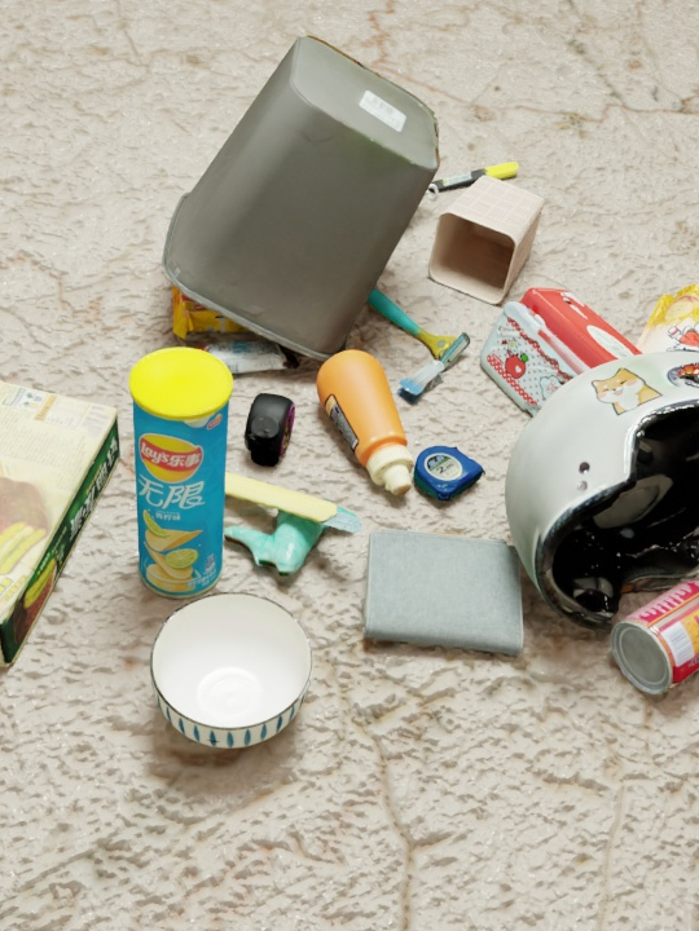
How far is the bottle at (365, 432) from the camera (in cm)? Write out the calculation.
Edge pixels: (342, 350), (395, 496)
True size across the view ≈ 14.2 cm
Apparent size = √((395 - 342)² + (496 - 350)²) = 155 px
Focal length ≈ 1190 px
Distance = focal length × true size / apparent size = 1190 × 14.2 / 155 = 109.0 cm
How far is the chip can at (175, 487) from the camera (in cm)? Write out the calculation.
Edge pixels: (180, 346), (180, 598)
True size across the view ≈ 19.2 cm
Apparent size = 598 - 346 = 252 px
Distance = focal length × true size / apparent size = 1190 × 19.2 / 252 = 90.7 cm
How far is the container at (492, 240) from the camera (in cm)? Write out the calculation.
Edge pixels: (507, 181), (461, 293)
True size across the view ≈ 13.1 cm
Apparent size = √((507 - 461)² + (293 - 181)²) = 121 px
Distance = focal length × true size / apparent size = 1190 × 13.1 / 121 = 128.8 cm
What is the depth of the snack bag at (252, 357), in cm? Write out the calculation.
Edge pixels: (205, 347), (299, 362)
True size across the view ≈ 9.2 cm
Apparent size = √((299 - 205)² + (362 - 347)²) = 95 px
Distance = focal length × true size / apparent size = 1190 × 9.2 / 95 = 115.2 cm
